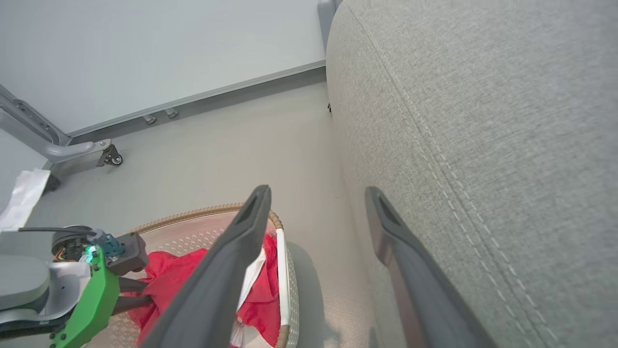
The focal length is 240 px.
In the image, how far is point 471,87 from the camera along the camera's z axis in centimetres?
14.0

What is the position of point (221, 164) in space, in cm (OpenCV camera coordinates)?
(-23.6, -2.4, 64.4)

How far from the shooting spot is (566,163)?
0.10 meters

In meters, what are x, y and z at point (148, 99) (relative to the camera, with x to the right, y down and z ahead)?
(-0.507, -0.236, 0.739)

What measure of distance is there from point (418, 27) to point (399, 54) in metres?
0.03

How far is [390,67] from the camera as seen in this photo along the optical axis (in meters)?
0.19

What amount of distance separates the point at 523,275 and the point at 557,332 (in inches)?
0.83

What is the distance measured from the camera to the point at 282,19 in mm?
622

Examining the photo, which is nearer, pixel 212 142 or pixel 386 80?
pixel 386 80

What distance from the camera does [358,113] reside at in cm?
21.9

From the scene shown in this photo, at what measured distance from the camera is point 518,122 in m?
0.12

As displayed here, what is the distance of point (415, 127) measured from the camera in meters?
0.15

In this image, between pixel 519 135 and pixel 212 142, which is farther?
pixel 212 142

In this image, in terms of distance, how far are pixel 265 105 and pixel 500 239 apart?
74.2 cm

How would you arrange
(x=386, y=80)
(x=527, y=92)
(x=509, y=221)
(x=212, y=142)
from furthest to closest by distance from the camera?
1. (x=212, y=142)
2. (x=386, y=80)
3. (x=527, y=92)
4. (x=509, y=221)

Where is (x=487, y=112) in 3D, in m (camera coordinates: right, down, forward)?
(0.099, -0.033, 0.127)

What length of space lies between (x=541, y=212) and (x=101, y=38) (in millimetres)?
887

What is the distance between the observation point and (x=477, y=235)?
109mm

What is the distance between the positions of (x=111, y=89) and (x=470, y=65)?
0.91 m

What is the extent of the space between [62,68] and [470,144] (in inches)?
38.08

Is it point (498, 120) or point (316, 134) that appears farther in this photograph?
point (316, 134)

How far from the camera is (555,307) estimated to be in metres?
0.08

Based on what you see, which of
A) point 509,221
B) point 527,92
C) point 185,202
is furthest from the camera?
point 185,202
